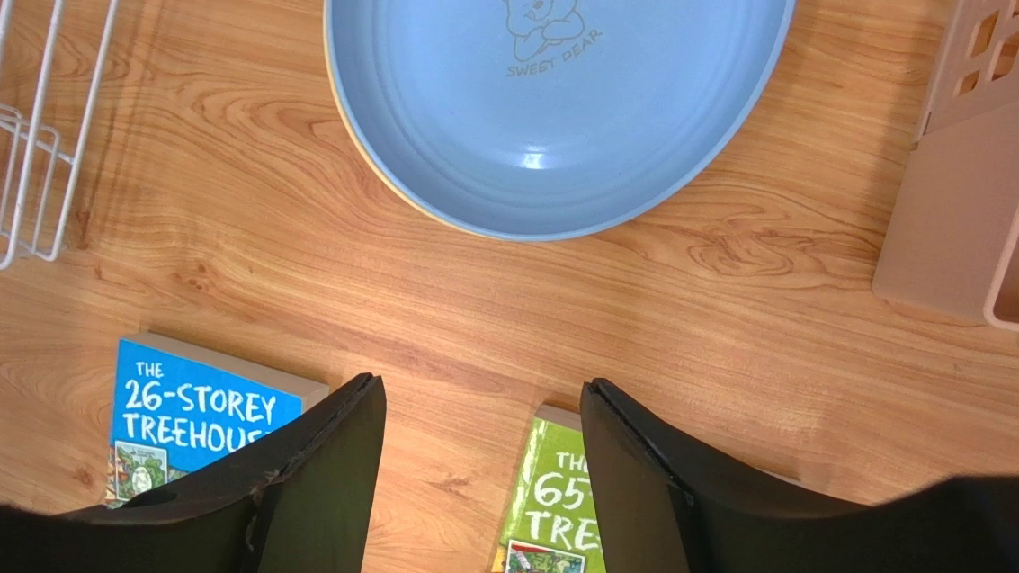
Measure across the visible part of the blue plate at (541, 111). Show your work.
Actual span ~ 17.2 cm
Edge pixels: (345, 120), (743, 120)
Apparent span = 743 - 345 = 398 px
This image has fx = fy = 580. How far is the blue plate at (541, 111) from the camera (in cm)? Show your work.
Distance = focal length * actual span / apparent span = 580 * 17.2 / 398 = 25.1 cm
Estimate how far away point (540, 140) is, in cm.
27.4
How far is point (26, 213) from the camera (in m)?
0.372
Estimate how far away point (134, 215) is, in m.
0.351
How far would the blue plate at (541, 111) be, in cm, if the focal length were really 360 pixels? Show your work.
Distance = focal length * actual span / apparent span = 360 * 17.2 / 398 = 15.6 cm
